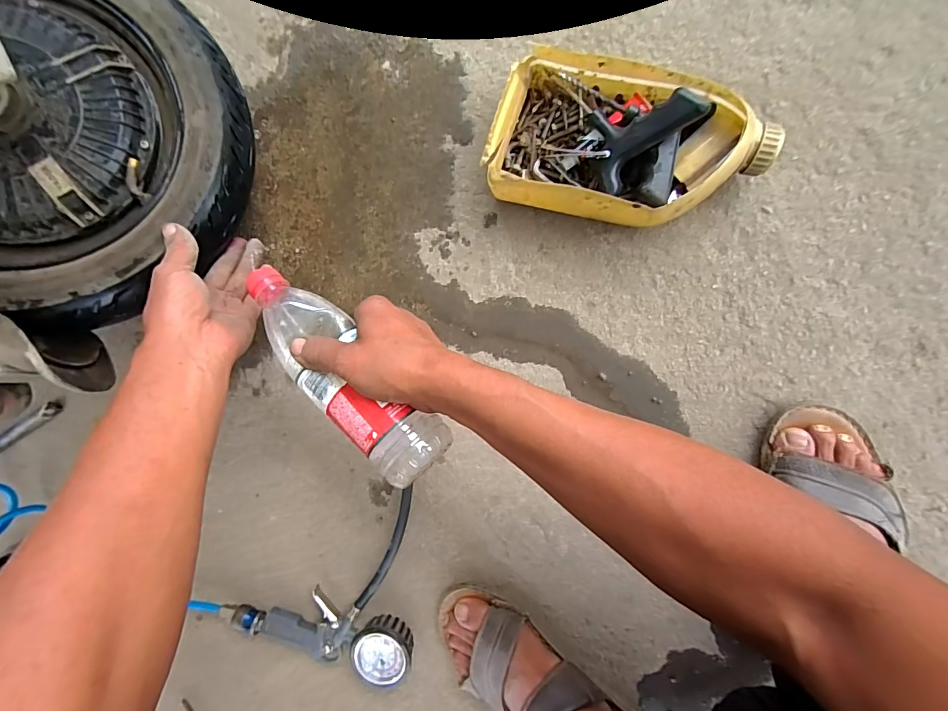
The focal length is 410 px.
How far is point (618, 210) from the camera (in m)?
0.369
